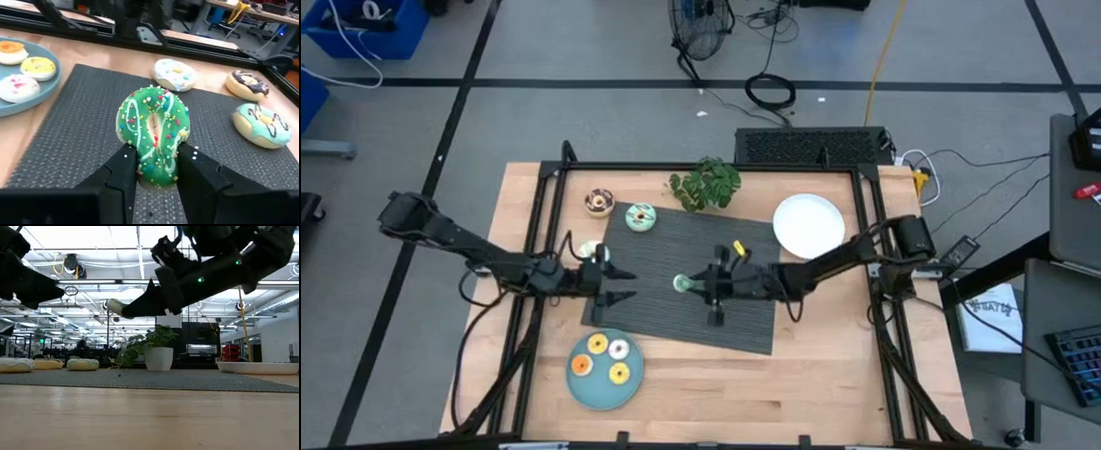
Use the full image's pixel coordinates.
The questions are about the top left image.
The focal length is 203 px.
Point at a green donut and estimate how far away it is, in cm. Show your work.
Location: (153, 137)
Opposite edges: (139, 175), (162, 88)
Size in pixels = √((162 - 139)² + (175 - 88)²) = 90 px
Actual size ≈ 4.3 cm
Depth = focal length · actual size / size in pixels = 203 · 4.3 / 90 = 9.7 cm
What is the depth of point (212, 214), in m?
0.06
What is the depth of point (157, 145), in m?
0.09
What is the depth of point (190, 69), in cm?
37.6
